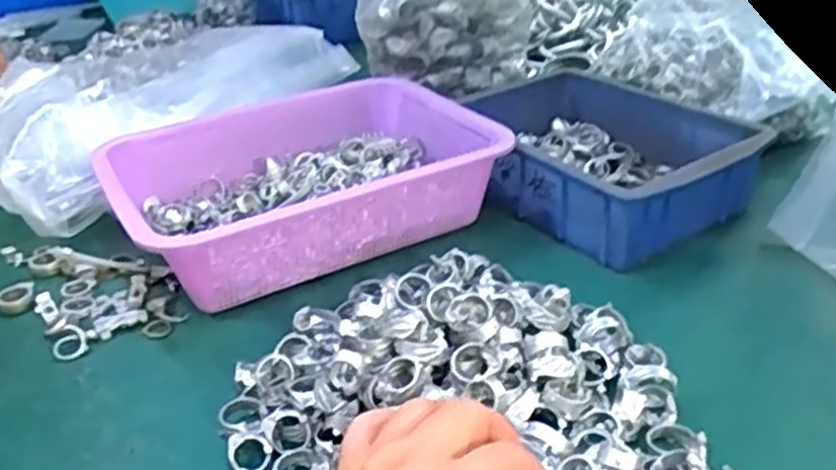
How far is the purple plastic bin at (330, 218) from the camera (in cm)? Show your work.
Edge pixels: (131, 239), (492, 120)
Physical size ≈ 32.6 cm
Size in pixels = √((492 − 131)² + (239 − 120)²) = 380 px
Focal length ≈ 750 px
Distance from the camera = focal length × physical size ÷ size in pixels = 750 × 32.6 ÷ 380 = 64.3 cm
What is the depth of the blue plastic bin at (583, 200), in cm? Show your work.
Edge pixels: (461, 102), (753, 188)
Physical size ≈ 27.4 cm
Size in pixels = √((753 − 461)² + (188 − 102)²) = 304 px
Distance from the camera = focal length × physical size ÷ size in pixels = 750 × 27.4 ÷ 304 = 67.6 cm
